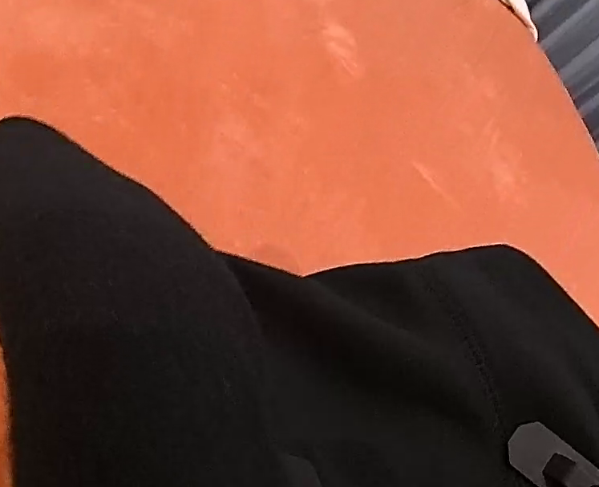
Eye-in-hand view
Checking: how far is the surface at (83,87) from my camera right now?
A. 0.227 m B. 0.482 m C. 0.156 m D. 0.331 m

D

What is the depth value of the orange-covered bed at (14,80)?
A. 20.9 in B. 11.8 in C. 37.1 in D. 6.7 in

B

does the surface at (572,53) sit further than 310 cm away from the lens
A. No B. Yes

A

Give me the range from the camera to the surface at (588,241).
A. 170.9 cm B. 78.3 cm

B

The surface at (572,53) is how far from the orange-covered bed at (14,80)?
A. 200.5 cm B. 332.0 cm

A

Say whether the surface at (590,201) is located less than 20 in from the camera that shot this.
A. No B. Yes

A

